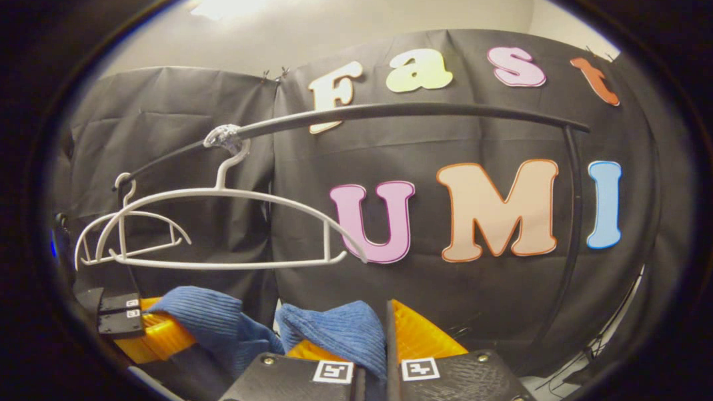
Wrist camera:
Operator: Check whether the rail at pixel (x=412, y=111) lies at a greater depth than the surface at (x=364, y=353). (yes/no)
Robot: yes
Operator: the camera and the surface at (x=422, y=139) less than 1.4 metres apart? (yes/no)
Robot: yes
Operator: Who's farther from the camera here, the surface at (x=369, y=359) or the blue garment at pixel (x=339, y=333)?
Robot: blue garment at pixel (x=339, y=333)
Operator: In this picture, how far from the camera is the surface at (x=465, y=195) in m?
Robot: 0.521
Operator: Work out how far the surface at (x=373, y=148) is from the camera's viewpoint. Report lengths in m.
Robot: 0.678
